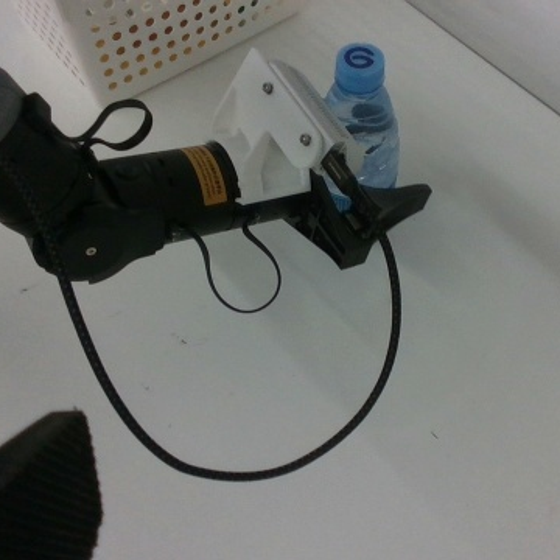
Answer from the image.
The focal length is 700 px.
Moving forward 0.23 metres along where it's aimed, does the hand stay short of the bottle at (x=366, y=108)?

yes

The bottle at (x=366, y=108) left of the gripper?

no

